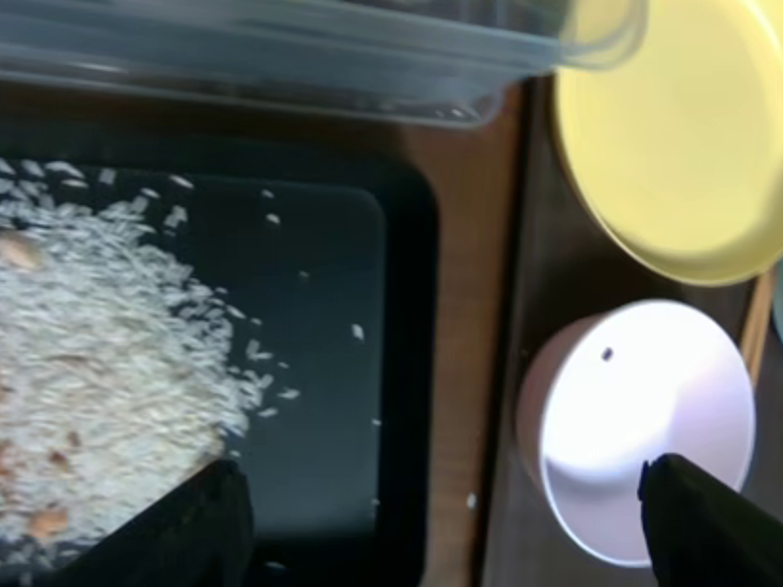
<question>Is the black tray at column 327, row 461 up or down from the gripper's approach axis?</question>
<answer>It's down.</answer>
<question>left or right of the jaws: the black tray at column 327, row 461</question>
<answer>I'd say left.</answer>
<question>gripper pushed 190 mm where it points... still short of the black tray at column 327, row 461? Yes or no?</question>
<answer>No.</answer>
